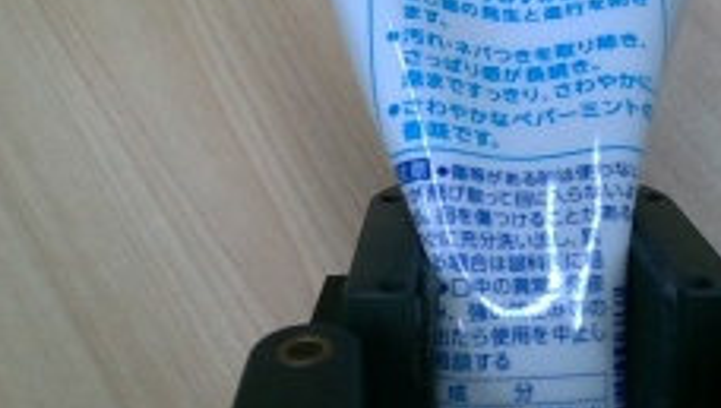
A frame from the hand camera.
The point at 409,384 sits 0.076m from the camera.
Checking the point at 305,390 against the point at 58,390, the farther from the camera turns out to be the point at 58,390.
Of the two, the point at 469,336 and the point at 267,115, the one nearest the camera is the point at 469,336.
The scene depth at the point at 339,204 is 0.140m.
The z-distance from the camera to the point at 124,406 is 0.142m.
The vector from the point at 305,390 to the point at 267,115 has a length of 0.090m.
The segment joining the point at 469,336 and the point at 339,204 has a length of 0.063m.
